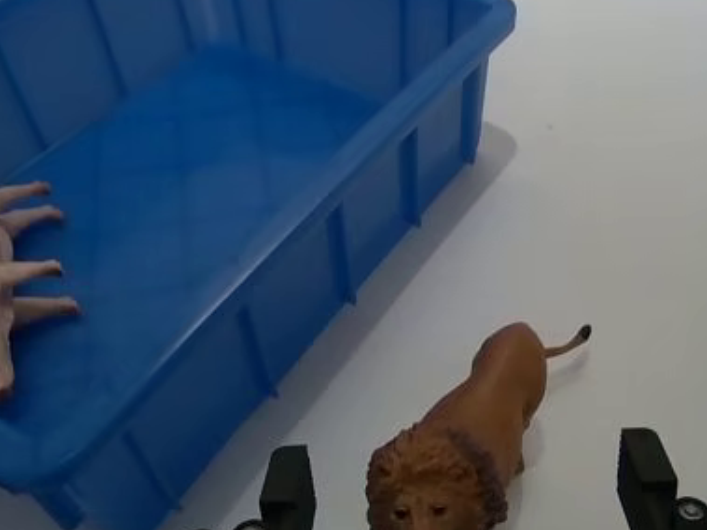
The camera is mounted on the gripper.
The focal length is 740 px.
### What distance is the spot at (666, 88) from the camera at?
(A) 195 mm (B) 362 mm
B

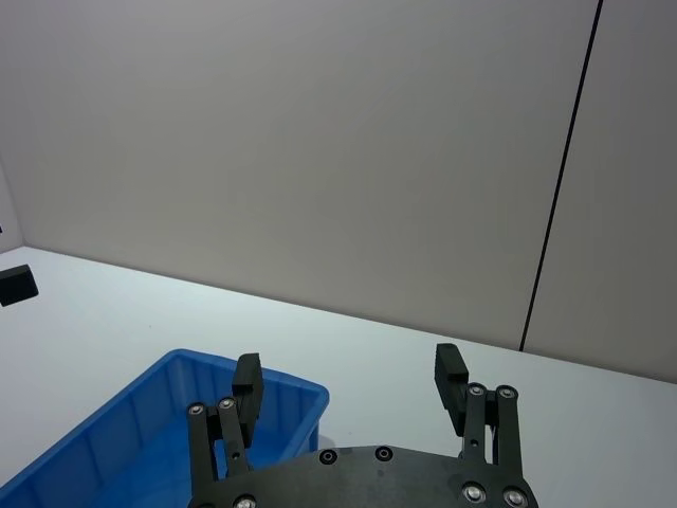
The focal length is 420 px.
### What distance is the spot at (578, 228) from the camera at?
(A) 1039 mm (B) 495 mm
B

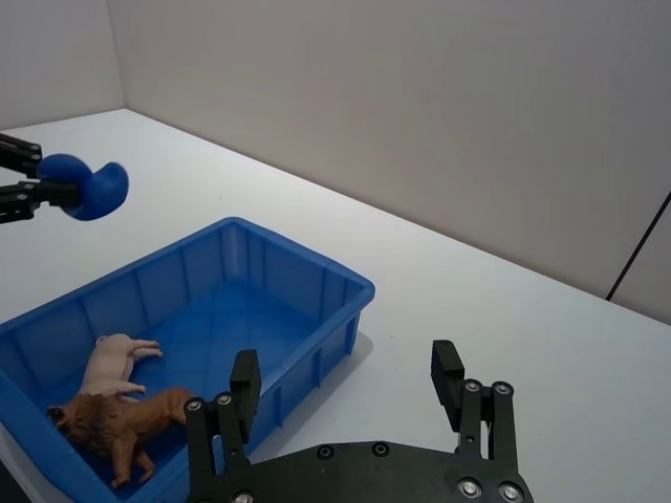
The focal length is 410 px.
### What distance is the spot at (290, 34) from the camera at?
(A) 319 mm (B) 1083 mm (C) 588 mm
C

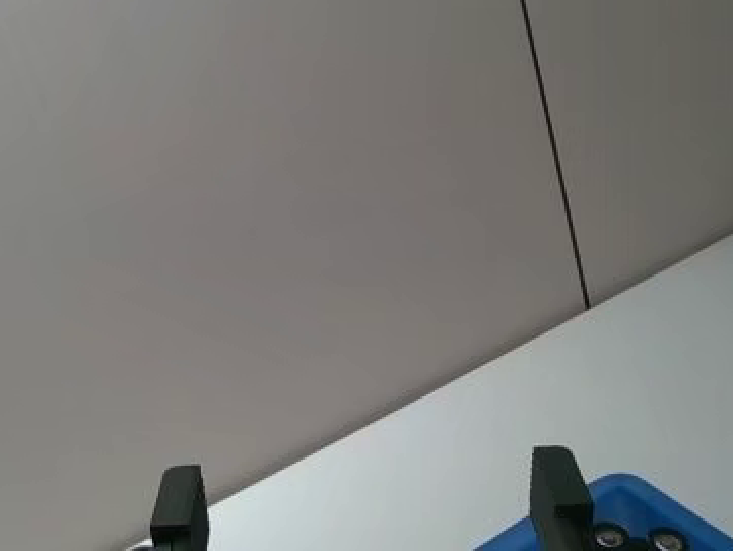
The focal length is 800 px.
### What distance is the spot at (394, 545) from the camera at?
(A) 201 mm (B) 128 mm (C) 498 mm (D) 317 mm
C

